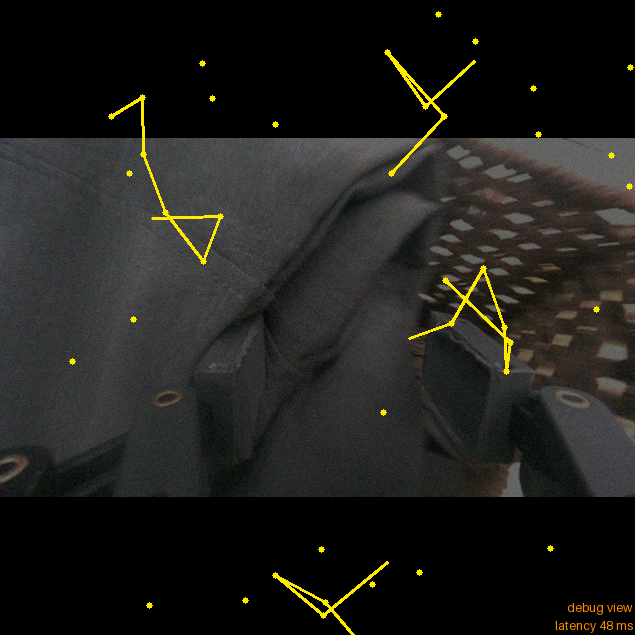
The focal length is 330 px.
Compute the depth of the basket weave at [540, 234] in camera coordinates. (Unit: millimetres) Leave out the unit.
138

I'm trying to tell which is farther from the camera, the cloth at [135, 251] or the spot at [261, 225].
cloth at [135, 251]

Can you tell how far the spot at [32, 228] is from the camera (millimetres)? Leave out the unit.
120

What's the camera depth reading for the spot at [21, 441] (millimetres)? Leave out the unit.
115

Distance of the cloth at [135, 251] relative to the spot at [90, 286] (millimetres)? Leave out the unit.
27

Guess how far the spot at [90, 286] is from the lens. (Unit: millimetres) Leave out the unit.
127

